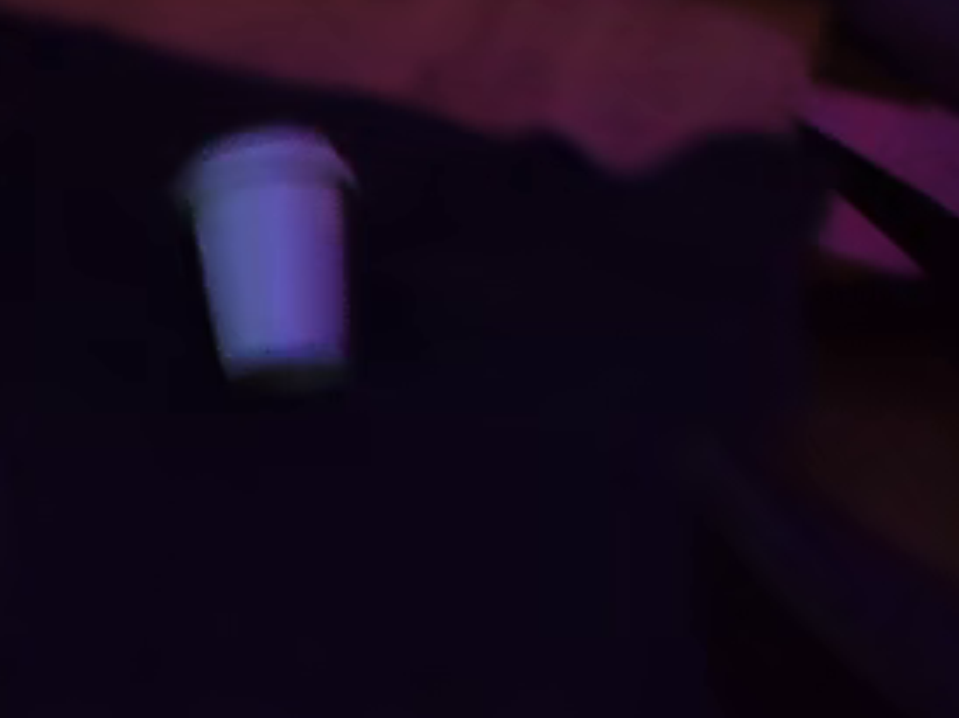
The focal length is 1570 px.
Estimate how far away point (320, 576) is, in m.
0.270
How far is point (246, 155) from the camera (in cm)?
30.2
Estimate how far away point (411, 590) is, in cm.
26.9
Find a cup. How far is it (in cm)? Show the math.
Pixel: (264, 187)
Opposite edges: (258, 375), (267, 126)
Apparent size = sqrt((267 - 258)**2 + (375 - 126)**2) = 249 px
Actual size ~ 4.8 cm
Depth = focal length * actual size / apparent size = 1570 * 4.8 / 249 = 30.3 cm
